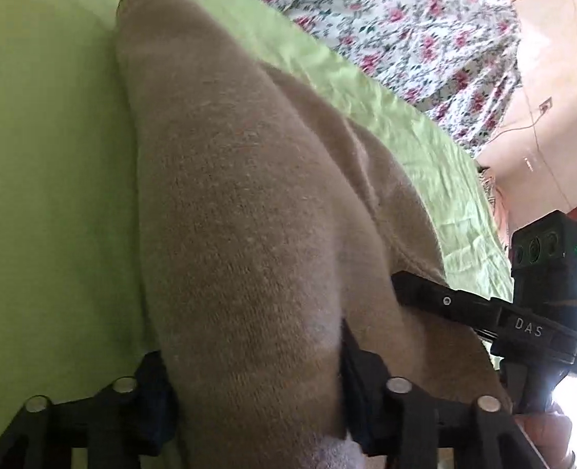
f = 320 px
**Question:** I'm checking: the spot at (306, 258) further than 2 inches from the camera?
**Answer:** yep

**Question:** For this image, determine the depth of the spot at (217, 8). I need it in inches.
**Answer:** roughly 9.4 inches

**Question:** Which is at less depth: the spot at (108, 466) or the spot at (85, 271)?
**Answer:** the spot at (108, 466)

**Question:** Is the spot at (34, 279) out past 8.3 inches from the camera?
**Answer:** nope

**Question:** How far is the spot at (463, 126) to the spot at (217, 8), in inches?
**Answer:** roughly 27.6 inches

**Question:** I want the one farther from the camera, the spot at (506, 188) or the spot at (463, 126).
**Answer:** the spot at (506, 188)

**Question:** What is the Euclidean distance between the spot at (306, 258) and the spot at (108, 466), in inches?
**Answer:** roughly 3.2 inches

